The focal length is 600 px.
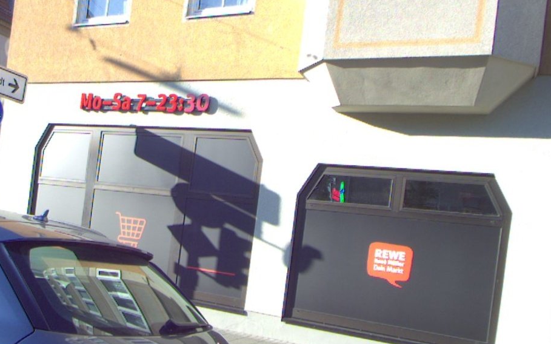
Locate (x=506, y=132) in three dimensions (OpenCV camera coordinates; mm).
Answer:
(3057, -465, 8939)

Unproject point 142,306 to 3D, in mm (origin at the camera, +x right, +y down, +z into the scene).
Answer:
(-685, 670, 2994)

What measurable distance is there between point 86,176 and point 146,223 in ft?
5.43

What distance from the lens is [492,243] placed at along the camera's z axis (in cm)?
883

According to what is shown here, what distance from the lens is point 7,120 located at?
12.1 meters

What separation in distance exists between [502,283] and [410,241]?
4.22ft

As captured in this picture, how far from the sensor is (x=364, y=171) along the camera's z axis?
31.2 feet

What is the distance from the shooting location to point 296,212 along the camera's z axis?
9.71 meters

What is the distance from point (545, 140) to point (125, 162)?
664 centimetres

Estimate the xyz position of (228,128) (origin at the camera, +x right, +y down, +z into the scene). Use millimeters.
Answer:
(-830, -704, 10304)

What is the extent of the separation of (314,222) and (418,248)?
61.7 inches

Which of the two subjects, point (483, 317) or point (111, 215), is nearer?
point (483, 317)

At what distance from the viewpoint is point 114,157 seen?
1108 centimetres

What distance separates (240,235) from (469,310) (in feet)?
11.7

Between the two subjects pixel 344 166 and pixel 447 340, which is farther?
pixel 344 166

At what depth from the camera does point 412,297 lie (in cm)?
902

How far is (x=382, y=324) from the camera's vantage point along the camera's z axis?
29.7ft

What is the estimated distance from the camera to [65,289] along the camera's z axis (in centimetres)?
271

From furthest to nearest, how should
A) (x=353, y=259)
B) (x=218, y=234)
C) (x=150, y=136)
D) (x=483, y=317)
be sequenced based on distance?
(x=150, y=136)
(x=218, y=234)
(x=353, y=259)
(x=483, y=317)

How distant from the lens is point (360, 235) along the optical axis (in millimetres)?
9379

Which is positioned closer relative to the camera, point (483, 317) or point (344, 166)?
point (483, 317)

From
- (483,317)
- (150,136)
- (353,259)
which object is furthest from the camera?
(150,136)

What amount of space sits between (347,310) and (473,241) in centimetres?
199
